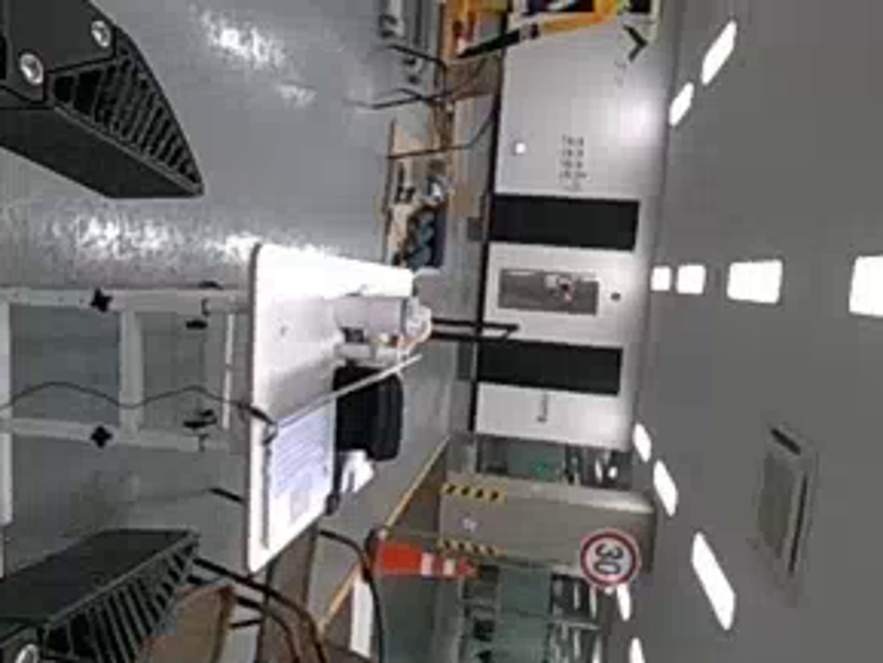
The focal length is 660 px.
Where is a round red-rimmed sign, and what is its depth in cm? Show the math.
Pixel: (612, 551)
Endpoints: (582, 559), (640, 559)
Span in the image = 640 - 582 = 58 px
Real span ≈ 44.2 cm
Distance from the camera = focal length * real span / span in the image = 660 * 44.2 / 58 = 503.0 cm
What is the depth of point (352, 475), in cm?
175.8
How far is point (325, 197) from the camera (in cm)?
341.6
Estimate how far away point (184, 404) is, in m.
2.226
